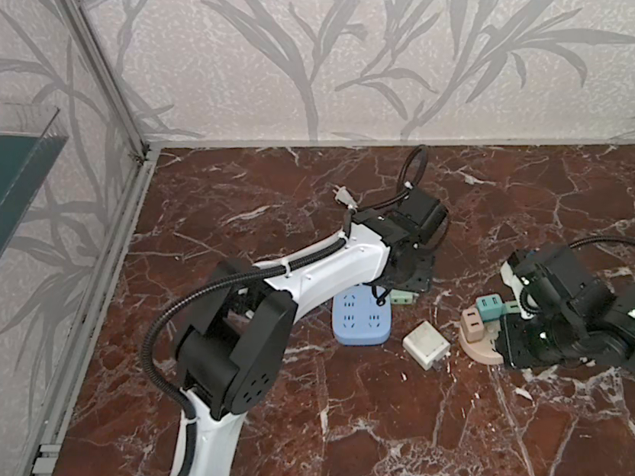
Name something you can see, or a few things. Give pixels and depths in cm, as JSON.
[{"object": "white plug adapter", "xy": [425, 342], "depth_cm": 91.5}]
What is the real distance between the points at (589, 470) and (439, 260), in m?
0.415
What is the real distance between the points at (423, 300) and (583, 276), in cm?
44.0
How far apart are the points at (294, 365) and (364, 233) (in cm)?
35.5
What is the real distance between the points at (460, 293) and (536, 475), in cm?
31.3
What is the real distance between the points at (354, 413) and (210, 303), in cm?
42.5
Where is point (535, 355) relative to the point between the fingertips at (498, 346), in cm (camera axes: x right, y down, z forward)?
2.3, -1.7, -10.3
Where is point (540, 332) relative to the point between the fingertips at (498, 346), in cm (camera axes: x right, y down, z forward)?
2.4, -5.0, -12.3
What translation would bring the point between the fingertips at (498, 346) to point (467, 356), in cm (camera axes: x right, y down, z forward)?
-2.2, 5.5, 14.5
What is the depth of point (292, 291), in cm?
54.7
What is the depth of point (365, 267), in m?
0.660
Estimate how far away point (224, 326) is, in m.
0.554
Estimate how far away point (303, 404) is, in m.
0.880
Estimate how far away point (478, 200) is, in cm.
115.1
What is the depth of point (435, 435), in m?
0.851
